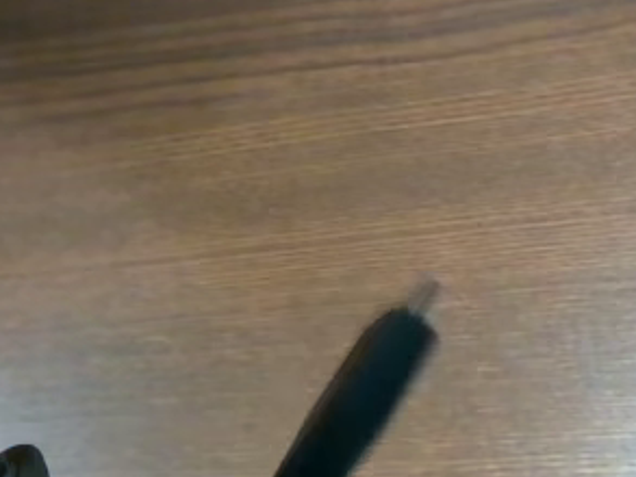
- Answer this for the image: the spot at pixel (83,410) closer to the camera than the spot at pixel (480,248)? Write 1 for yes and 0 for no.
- 0
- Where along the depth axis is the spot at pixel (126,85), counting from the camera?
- 12.9 inches.
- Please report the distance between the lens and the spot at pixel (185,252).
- 12.9 inches.
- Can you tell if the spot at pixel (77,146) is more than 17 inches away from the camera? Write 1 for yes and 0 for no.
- 0
